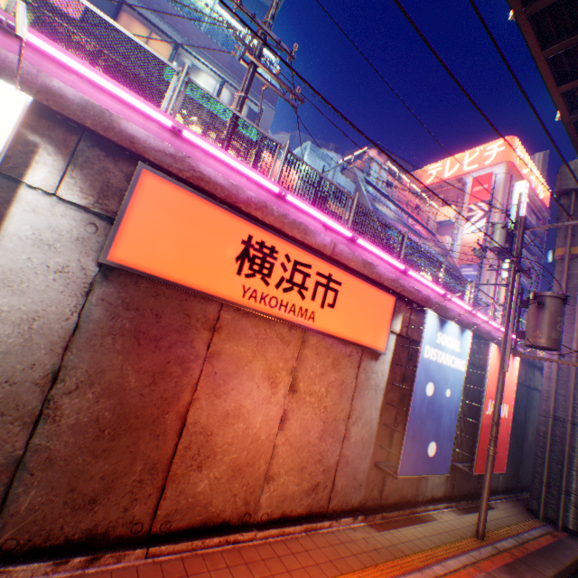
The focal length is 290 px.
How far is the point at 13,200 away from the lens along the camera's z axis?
12.4 feet

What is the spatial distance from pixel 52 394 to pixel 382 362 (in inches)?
277

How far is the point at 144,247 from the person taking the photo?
4.50 meters

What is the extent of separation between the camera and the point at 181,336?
4961 mm

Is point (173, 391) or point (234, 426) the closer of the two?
point (173, 391)

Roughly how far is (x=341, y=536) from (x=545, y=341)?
7.43m

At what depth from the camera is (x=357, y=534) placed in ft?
22.0

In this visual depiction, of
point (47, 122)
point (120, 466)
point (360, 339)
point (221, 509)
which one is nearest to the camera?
point (47, 122)

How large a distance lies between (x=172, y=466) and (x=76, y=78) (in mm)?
6354

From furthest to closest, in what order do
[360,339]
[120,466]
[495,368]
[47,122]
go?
[495,368], [360,339], [120,466], [47,122]

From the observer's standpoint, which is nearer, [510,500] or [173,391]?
[173,391]

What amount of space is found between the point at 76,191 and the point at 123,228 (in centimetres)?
75

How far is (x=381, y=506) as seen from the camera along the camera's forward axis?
7.91 m

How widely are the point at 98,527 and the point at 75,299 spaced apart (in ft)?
11.2

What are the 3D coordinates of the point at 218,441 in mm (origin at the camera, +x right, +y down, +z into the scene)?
(-1304, 2799, 5316)

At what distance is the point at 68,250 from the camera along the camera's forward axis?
13.4 ft

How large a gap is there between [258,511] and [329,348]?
11.8 feet

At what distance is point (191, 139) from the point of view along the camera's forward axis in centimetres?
518

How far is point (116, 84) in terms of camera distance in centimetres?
469

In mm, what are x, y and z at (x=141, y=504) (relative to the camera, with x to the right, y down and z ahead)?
(-2361, 3444, 4621)

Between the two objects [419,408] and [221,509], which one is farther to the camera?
[419,408]

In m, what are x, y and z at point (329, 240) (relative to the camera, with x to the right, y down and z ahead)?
(0.91, -1.10, 6.56)

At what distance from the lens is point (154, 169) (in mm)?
4680
